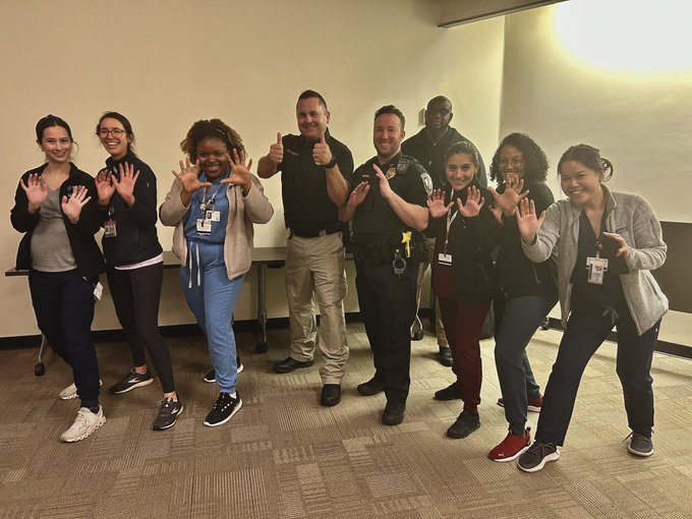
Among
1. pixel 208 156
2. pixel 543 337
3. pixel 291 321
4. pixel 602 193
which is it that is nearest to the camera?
pixel 602 193

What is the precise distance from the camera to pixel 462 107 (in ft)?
14.8

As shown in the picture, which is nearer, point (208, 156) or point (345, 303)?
point (208, 156)

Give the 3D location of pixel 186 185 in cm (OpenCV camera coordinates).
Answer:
(-78, -36, 242)

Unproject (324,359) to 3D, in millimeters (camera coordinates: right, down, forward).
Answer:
(-133, 610, 3014)

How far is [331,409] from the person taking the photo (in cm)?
286

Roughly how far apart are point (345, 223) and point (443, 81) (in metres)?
2.23

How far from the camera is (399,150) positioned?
2.65m

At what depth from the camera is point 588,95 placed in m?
3.89

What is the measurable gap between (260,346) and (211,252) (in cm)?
140

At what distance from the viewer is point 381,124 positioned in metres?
2.54

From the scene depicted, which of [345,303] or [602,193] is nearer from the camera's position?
[602,193]

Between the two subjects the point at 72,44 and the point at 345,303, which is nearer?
the point at 72,44

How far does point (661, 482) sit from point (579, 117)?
2.80m

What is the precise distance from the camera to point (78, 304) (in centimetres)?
248

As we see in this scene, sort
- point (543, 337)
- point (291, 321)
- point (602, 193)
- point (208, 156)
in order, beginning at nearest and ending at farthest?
point (602, 193), point (208, 156), point (291, 321), point (543, 337)

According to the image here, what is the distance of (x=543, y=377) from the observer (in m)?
3.36

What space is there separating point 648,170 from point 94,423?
3978 millimetres

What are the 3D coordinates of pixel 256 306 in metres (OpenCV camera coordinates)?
(-0.77, 0.41, 4.28)

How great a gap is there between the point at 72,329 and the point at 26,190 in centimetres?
70

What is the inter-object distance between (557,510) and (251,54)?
3.63 m

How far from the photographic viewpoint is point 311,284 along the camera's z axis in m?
3.21

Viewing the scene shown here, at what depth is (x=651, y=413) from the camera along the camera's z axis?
240 centimetres
